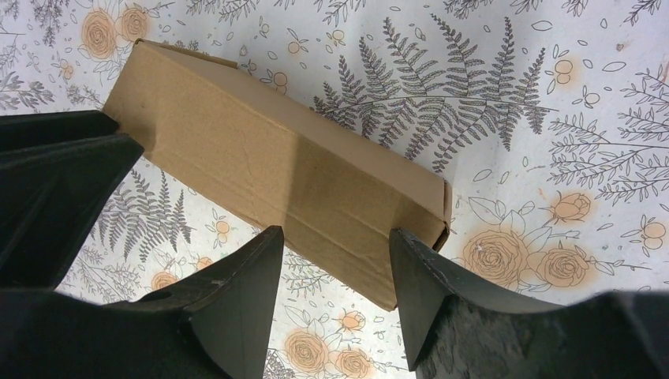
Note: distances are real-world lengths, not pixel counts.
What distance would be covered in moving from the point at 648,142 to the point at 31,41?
1.620ft

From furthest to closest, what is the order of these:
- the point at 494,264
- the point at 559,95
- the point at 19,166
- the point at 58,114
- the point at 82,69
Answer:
the point at 82,69
the point at 494,264
the point at 559,95
the point at 58,114
the point at 19,166

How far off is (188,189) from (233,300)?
24.0 centimetres

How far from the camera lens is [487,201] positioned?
0.731ft

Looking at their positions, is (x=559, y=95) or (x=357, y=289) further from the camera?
(x=559, y=95)

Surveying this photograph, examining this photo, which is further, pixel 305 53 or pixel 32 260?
pixel 305 53

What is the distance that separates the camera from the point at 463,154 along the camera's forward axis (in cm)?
22.2

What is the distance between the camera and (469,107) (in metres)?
0.215

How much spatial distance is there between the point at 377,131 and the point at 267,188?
105 millimetres

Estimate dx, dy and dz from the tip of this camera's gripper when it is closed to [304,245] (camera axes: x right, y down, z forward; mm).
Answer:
(-15, 6, 11)

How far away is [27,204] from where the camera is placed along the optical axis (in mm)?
130

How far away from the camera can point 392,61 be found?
22.4cm

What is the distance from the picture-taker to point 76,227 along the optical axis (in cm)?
15.0

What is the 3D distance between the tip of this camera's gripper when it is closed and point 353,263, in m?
0.017

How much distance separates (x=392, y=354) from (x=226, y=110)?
0.218 metres

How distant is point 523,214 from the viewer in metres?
0.218

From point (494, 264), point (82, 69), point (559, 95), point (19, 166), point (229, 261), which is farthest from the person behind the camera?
point (82, 69)

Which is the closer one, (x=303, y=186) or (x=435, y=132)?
(x=303, y=186)

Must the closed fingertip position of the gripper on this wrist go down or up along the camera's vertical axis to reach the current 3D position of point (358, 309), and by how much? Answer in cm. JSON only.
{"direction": "down", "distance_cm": 7.2}

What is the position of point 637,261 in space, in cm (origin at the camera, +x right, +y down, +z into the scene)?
(18.0, 4.1, 20.3)

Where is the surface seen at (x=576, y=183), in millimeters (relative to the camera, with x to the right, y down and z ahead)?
(145, -6, 205)

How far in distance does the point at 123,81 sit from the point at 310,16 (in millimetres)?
128

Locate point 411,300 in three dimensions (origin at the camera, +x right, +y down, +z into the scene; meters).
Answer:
(0.023, 0.034, 0.109)

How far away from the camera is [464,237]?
0.760ft

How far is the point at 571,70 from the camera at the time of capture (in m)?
0.195

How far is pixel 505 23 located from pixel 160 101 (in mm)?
198

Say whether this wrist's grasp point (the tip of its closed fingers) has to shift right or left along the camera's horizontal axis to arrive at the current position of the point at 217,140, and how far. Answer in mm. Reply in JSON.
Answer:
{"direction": "left", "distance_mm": 56}
